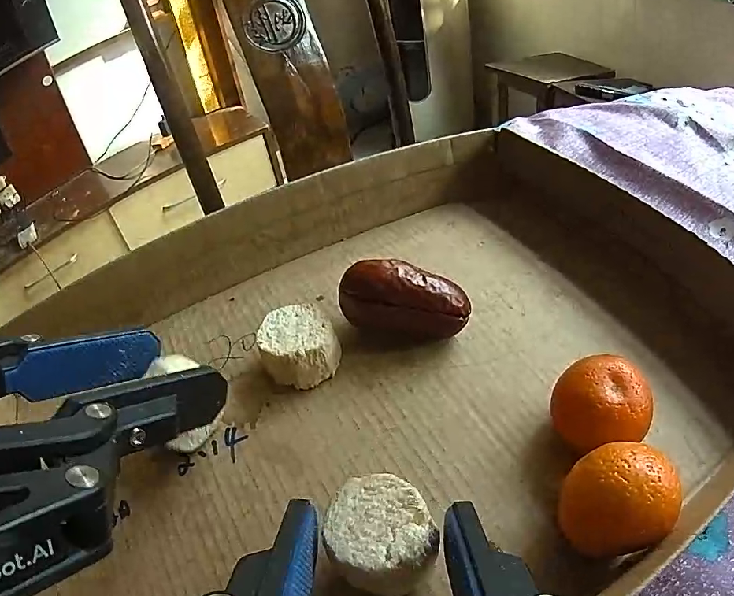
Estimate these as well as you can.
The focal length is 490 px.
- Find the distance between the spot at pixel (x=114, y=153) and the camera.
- From where the picture was taken, the spot at pixel (x=114, y=153) is about 68.7 inches away.
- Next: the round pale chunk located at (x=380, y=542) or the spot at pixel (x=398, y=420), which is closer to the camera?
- Of the round pale chunk located at (x=380, y=542) and the spot at pixel (x=398, y=420), the lower depth value goes to the round pale chunk located at (x=380, y=542).
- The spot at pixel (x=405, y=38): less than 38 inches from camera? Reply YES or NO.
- NO
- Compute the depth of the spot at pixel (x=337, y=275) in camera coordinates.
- In camera coordinates, the spot at pixel (x=337, y=275) has a depth of 8.8 inches.
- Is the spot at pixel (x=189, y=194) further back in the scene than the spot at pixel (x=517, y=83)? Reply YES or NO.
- YES
